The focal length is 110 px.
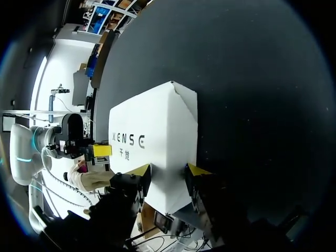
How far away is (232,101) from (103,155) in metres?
0.240

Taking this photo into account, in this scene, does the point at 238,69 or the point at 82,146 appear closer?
the point at 238,69

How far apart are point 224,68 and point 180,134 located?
0.085 meters

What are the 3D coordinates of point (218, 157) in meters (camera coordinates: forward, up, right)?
(0.100, -0.032, 0.049)

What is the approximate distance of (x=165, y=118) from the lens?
9.8 cm

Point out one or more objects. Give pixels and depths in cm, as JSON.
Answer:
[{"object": "box", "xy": [152, 131], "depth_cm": 11.0}]

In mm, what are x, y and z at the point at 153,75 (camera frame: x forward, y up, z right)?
(181, 92, -28)

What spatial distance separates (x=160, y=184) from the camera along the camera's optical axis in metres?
0.099

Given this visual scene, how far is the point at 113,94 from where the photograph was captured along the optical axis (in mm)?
346

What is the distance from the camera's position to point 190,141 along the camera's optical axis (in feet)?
0.359

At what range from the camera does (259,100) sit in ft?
0.239

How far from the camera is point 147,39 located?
0.212 meters

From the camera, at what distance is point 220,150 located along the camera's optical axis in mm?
99

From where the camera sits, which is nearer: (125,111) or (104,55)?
(125,111)

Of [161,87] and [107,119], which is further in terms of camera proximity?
[107,119]

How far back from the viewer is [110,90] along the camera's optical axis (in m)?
0.380

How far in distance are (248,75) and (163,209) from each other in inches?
6.32

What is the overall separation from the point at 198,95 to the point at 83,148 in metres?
0.245
